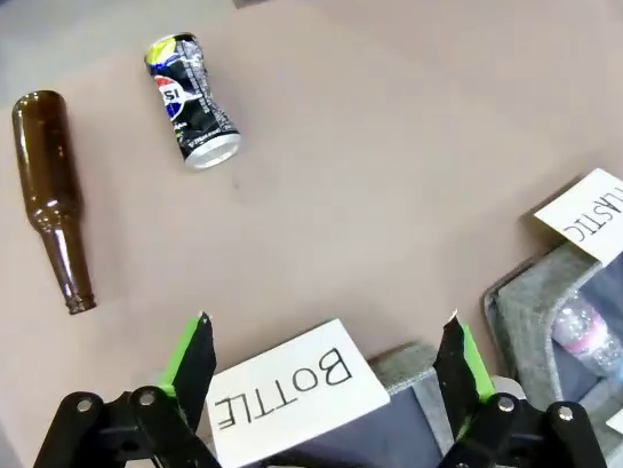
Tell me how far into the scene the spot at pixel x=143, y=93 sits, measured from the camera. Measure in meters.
Depth: 0.35 m.

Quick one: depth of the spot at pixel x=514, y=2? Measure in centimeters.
Depth: 43 cm.

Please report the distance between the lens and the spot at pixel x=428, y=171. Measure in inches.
15 in.

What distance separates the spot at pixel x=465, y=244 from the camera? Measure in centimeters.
Close to 39 cm.

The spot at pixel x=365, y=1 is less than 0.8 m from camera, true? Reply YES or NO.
YES

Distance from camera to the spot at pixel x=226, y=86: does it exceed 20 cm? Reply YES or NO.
YES

